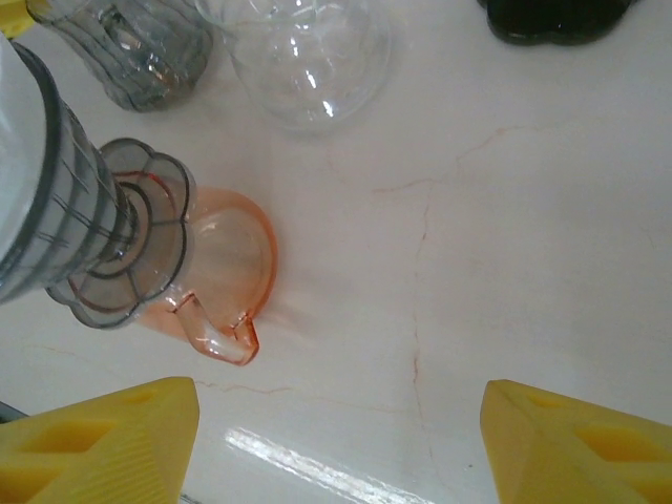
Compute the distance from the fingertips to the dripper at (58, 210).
Approximately 10.5 cm
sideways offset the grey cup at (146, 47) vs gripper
13.4 cm to the left
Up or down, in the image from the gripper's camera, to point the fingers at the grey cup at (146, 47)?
Up
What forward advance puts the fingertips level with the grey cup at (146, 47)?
Approximately 24.6 cm
